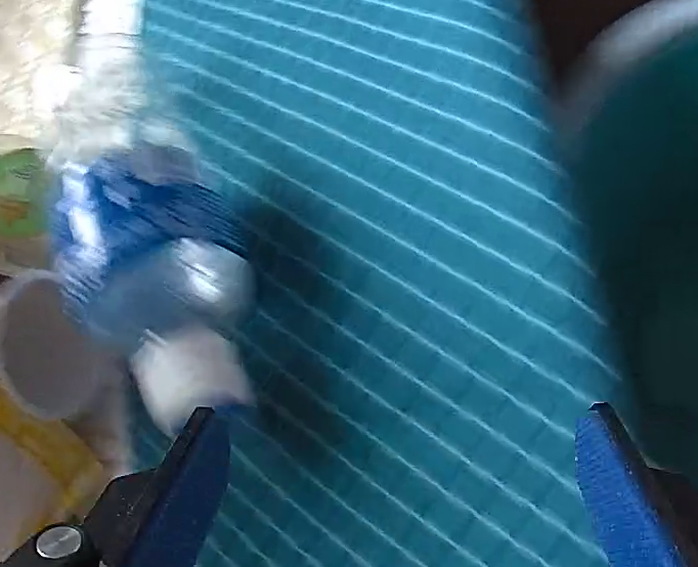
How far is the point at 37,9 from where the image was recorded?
39.1cm

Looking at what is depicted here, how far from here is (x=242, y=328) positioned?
0.228m

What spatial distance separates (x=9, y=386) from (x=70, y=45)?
23.6cm

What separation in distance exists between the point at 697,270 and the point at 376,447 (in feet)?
1.150

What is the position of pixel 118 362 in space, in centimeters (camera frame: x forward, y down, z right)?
(25.2, 3.4, -9.8)

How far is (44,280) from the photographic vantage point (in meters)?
0.231

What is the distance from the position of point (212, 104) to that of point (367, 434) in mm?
161

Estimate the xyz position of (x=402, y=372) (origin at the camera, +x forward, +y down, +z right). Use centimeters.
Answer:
(19.6, 2.8, 1.7)

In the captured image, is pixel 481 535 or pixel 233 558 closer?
pixel 481 535

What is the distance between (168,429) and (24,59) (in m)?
0.321

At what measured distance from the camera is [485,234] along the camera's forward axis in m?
0.195

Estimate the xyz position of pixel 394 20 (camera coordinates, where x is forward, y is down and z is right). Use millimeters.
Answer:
(235, -104, 17)

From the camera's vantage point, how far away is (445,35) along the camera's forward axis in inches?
8.70

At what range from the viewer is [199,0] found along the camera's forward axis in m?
0.298

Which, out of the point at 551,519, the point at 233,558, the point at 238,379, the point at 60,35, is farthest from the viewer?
the point at 60,35

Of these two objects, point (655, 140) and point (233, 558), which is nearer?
point (233, 558)

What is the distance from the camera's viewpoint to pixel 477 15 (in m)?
0.216

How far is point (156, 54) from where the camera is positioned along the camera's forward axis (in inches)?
11.82

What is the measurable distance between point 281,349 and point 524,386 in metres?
0.085

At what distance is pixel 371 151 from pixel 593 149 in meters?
0.107

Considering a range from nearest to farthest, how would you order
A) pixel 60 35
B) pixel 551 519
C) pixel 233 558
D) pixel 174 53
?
pixel 551 519 < pixel 233 558 < pixel 174 53 < pixel 60 35

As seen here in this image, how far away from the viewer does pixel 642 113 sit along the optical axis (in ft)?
0.899

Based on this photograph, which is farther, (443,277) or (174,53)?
(174,53)
